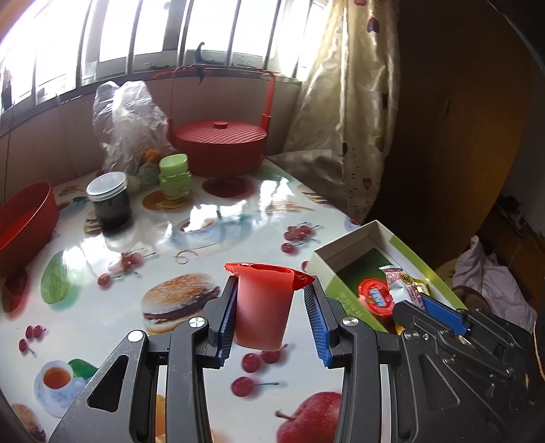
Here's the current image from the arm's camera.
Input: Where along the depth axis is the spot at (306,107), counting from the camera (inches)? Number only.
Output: 25.4
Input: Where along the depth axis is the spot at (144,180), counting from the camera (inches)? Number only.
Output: 13.0
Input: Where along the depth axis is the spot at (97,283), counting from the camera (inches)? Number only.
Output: 7.2
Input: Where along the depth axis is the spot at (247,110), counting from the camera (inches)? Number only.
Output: 23.0
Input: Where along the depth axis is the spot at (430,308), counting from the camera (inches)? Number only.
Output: 4.8
